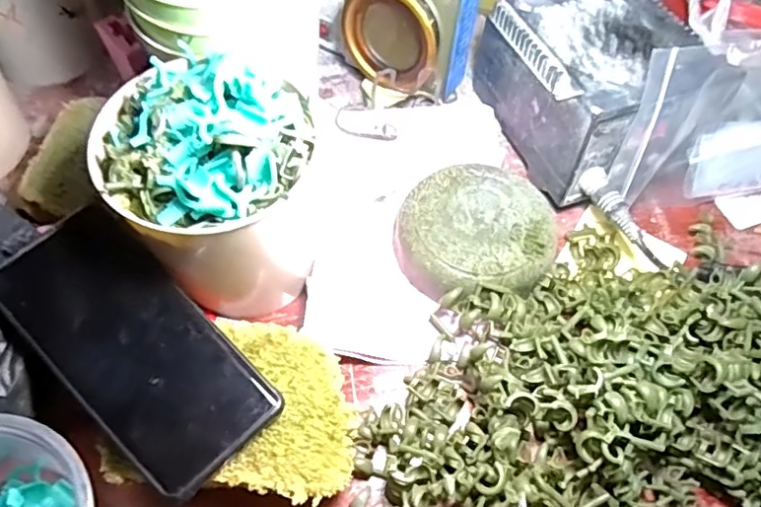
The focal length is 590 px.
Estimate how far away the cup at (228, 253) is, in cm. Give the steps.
Edge pixels: (87, 137), (312, 262)
Real size ≈ 15.0 cm
Size in the image = sqrt((312 - 87)^2 + (262 - 137)^2) = 257 px
Depth = focal length * real size / size in the image = 590 * 15.0 / 257 = 34.4 cm
